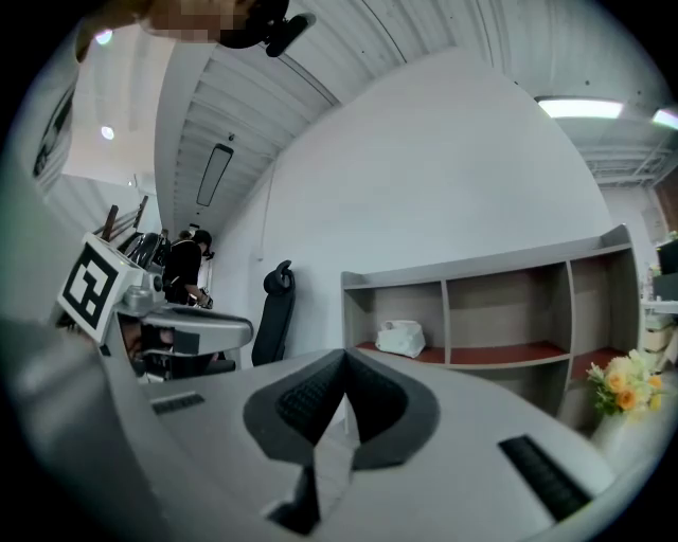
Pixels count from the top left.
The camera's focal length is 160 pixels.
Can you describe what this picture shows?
A fisheye view from a gripper shows an indoor room with a white wall, a grey shelf unit and a person in dark clothing in the background.
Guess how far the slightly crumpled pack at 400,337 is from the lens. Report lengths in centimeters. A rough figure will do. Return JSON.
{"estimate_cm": 40}
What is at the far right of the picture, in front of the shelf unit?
A bunch of flowers
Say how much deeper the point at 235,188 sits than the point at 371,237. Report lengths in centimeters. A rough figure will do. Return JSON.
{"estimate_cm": 142}
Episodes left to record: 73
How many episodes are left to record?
There are 73 episodes left to record.
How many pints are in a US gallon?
Eight pints
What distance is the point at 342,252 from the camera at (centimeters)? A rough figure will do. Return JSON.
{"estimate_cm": 72}
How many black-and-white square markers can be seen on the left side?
There is one black-and-white square marker.
